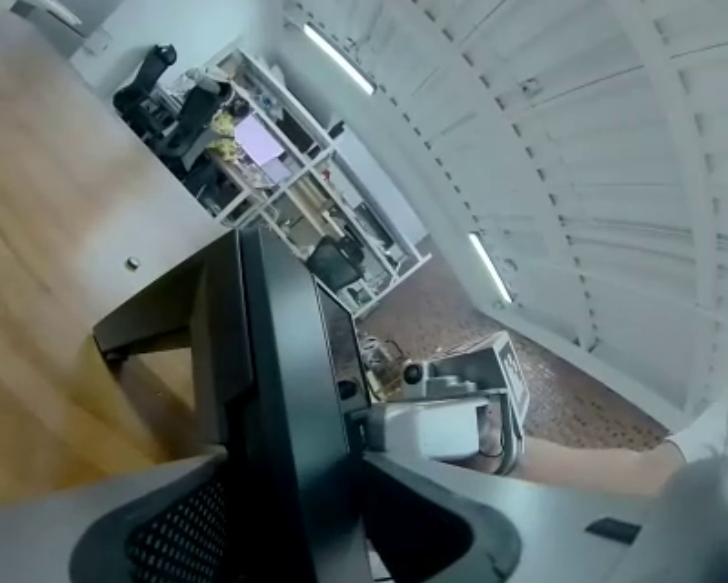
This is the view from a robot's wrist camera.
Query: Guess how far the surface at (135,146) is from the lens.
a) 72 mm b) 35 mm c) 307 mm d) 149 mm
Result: c
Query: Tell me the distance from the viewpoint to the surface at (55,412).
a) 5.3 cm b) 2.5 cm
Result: a
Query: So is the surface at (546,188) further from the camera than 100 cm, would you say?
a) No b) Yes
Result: b
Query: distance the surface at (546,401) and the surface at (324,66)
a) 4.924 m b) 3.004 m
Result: a
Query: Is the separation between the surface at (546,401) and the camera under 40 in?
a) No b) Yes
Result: a
